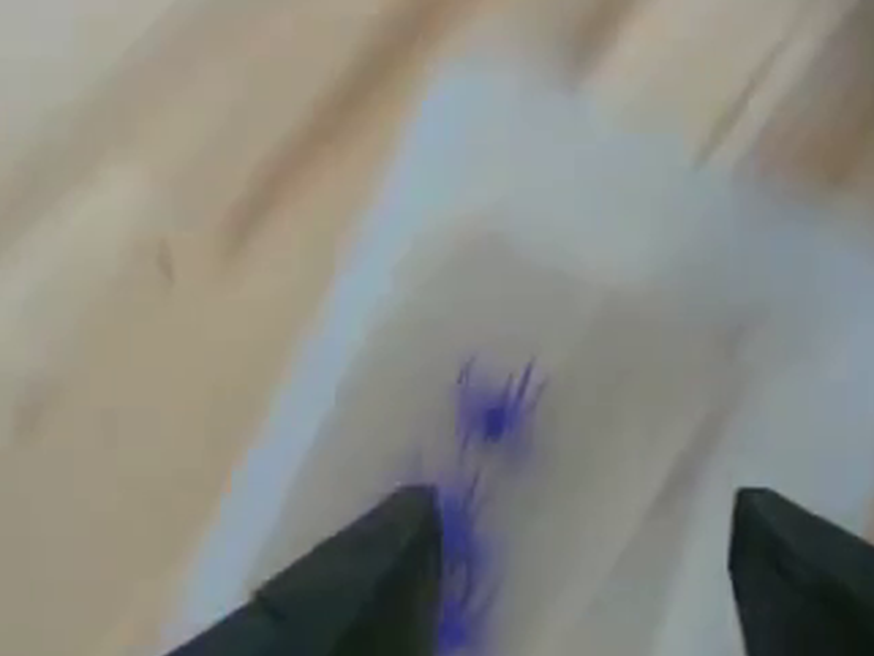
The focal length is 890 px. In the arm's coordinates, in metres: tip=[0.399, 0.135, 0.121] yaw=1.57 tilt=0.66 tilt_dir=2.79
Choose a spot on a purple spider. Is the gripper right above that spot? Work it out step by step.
Purple spider: pixel (494, 409)
Spot straight below the gripper: (427, 579)
Error right in the picture ≈ 0.017 m
Error up in the picture ≈ 0.046 m
Picture right, in the arm's axes = (cos(yaw), sin(yaw)) = (cos(1.57), sin(1.57)) = (0.001, 1.000)
Picture up, in the arm's axes = (-sin(yaw), cos(yaw)) = (-1.000, 0.001)
Move = error right × picture right + error up × picture up = 0.017 × (0.001, 1.000) + 0.046 × (-1.000, 0.001) = (-0.046, 0.017) m
Target = tip + move = (0.399, 0.135) + (-0.046, 0.017) = (0.353, 0.152) m
Distance to move = √((-0.046)² + 0.017²) = 0.049 m
Lined up (within 0.02 m)? 0.049 ≥ 0.02, so no
